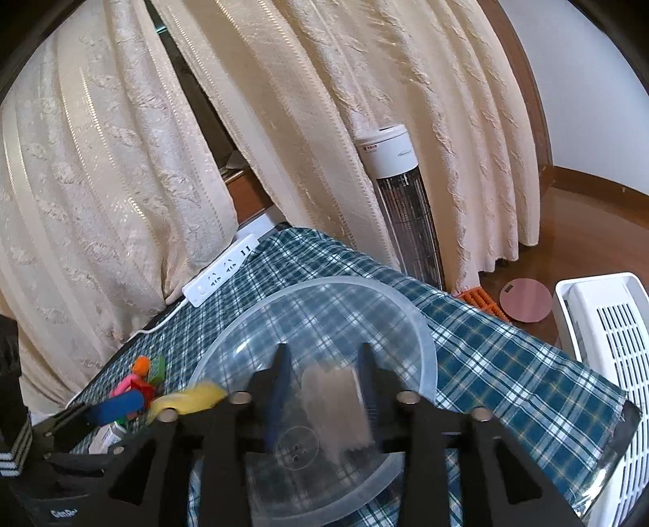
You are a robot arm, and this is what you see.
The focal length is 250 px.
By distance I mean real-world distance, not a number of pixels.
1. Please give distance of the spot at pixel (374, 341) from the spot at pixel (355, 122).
It comes to 19.7 in.
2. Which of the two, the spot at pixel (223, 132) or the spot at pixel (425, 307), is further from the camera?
The spot at pixel (223, 132) is further.
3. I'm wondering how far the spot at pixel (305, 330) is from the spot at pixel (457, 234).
Somewhere around 27.1 in.
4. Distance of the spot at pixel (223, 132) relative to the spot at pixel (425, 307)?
About 25.6 in.
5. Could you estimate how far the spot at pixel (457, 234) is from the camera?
Its depth is about 28.8 in.
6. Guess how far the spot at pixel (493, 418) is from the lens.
Somewhere near 2.4 in.
